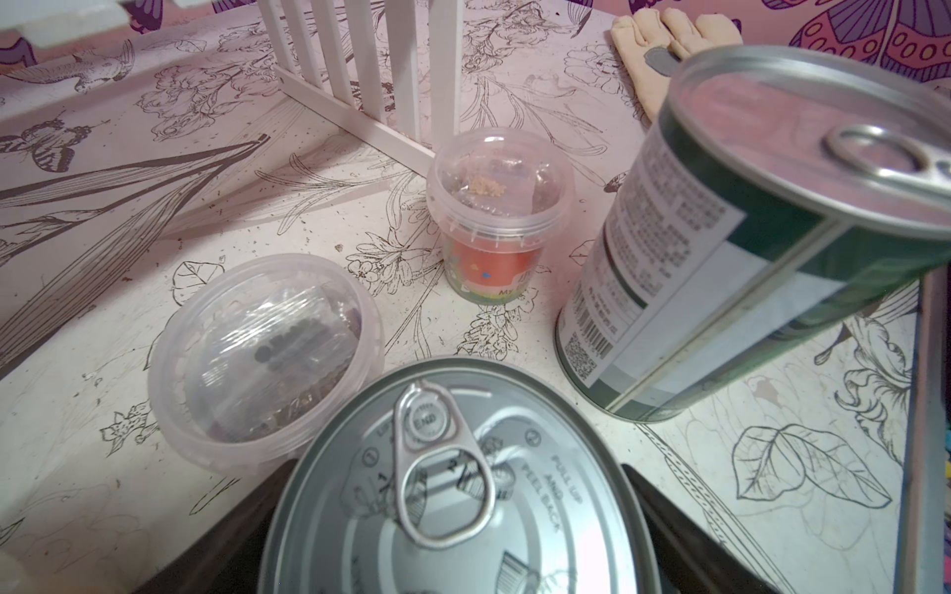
- the watermelon-labelled can at (500, 180) L/R of the gripper: Right
- end effector to the watermelon-labelled can at (500, 180) axial: 98 millimetres
- wrist image vertical delta from the gripper axis to the watermelon-labelled can at (500, 180): Up: 61 millimetres
